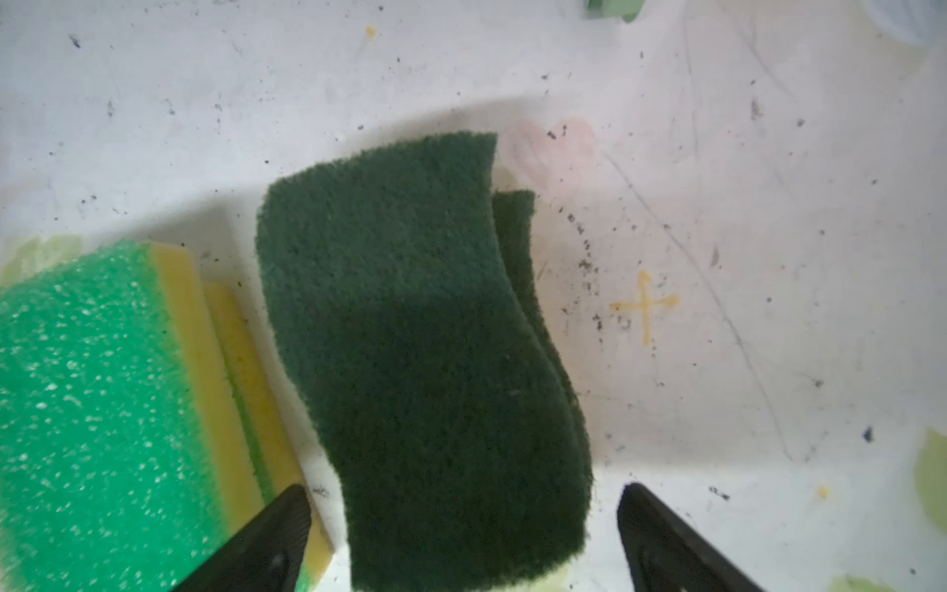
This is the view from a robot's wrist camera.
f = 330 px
The dark-green-topped sponge @ (425, 377) lies roughly 4 cm from the fingertips.
